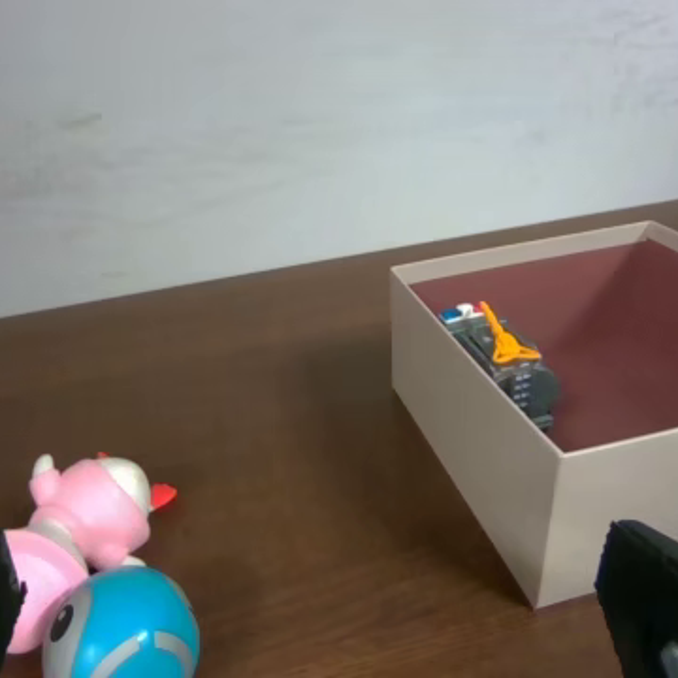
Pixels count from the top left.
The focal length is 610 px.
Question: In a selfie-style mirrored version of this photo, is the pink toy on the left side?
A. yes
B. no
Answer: B

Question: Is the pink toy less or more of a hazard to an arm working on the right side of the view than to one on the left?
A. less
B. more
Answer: A

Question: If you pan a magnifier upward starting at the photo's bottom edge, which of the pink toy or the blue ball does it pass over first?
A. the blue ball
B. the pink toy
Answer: A

